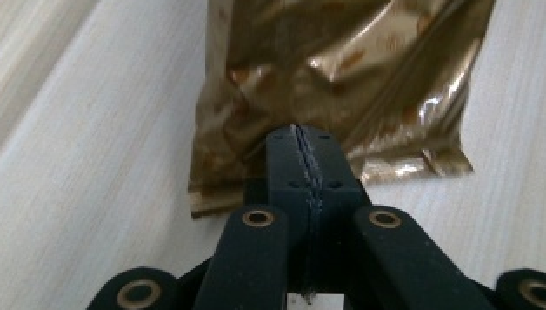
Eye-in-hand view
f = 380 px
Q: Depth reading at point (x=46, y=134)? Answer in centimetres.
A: 12.3 cm
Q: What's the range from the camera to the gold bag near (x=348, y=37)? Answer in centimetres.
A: 9.0 cm
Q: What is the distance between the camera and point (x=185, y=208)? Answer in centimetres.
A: 12.4 cm
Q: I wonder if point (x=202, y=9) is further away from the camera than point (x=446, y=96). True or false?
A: true
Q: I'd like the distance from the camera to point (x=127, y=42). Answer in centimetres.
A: 13.3 cm
